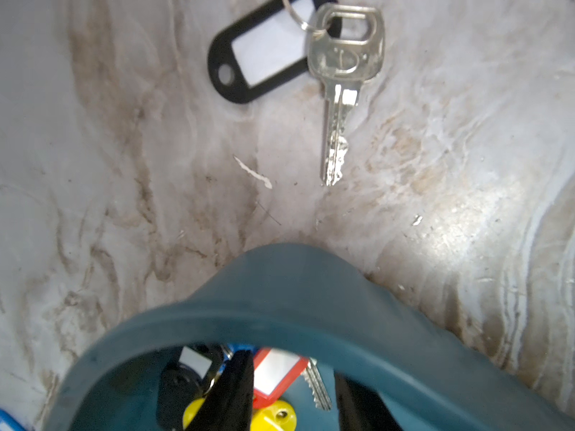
The depth of the red-tagged key seen at x=276, y=372 is 4.4 inches.
The depth of the point at x=153, y=60 is 3.8 inches.
The depth of the point at x=253, y=94 is 3.5 inches.
The depth of the point at x=56, y=127 is 4.3 inches.
The depth of the point at x=12, y=120 is 4.4 inches.
The depth of the point at x=91, y=199 is 4.6 inches.
Looking through the camera, the point at x=355, y=384 is about 2.7 inches away.
